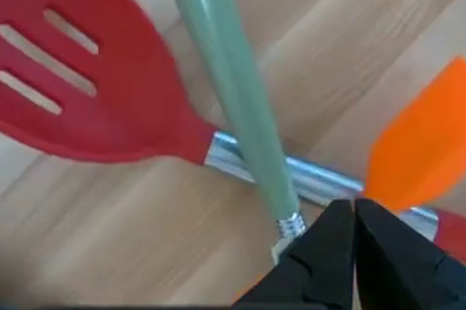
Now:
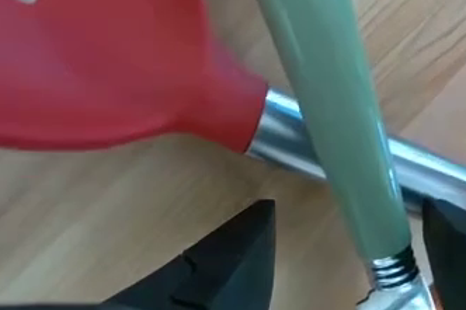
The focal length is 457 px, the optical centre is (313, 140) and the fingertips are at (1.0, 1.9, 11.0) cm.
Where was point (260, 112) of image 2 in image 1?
[210, 142]
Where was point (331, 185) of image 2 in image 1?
[259, 186]
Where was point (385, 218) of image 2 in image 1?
[285, 197]
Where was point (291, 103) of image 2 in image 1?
[231, 139]
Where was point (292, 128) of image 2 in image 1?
[232, 152]
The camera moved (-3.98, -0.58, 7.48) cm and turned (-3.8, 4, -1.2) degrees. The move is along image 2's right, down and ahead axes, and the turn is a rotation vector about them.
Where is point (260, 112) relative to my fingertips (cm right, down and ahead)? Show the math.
Match in image 1: (210, 142)
Lens distortion: small
Corrected for the turn = (210, 142) rotated by (3.8, -4, 1.2) degrees = (176, 109)
Shift in x = 176 - 260 = -84 px
Pixels from centre = 176 - 313 = -137 px
Depth = (focal length × move right - pixels from centre × move ahead) / shift = (457 × (-3.98) - (-137) × 7.48) / (-84) = (-1818.86 - (-1024.76)) / (-84) = -794.1 / (-84) = 9.5 cm
Right of the camera = (x - centre x) × depth / focal length = (260 - 313) × 9.5 / 457 = -1.1 cm
Down from the camera = (y - centre y) × depth / focal length = (112 - 140) × 9.5 / 457 = -0.6 cm
Offset = (right, down, depth) - fingertips = (-1.1, -0.6, 9.5) - (1.0, 1.9, 11.0) = (-2.1, -2.5, -1.5) cm
Between the fingers? no
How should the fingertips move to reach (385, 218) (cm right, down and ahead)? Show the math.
Match in image 1: (285, 197)
Lens distortion: small
Corrected for the turn = (285, 197) rotated by (3.8, -4, 1.2) degrees = (252, 166)
Shift in x = 252 - 385 = -133 px
Pixels from centre = 252 - 313 = -61 px
Depth = (focal length × move right - pixels from centre × move ahead) / shift = (457 × (-3.98) - (-61) × 7.48) / (-133) = (-1818.86 - (-456.28)) / (-133) = -1362.58 / (-133) = 10.2 cm
Right of the camera = (x - centre x) × depth / focal length = (385 - 313) × 10.2 / 457 = 1.6 cm
Down from the camera = (y - centre y) × depth / focal length = (218 - 140) × 10.2 / 457 = 1.7 cm
Offset = (right, down, depth) - fingertips = (1.6, 1.7, 10.2) - (1.0, 1.9, 11.0) = (0.6, -0.2, -0.8) cm
Between the fingers? yes
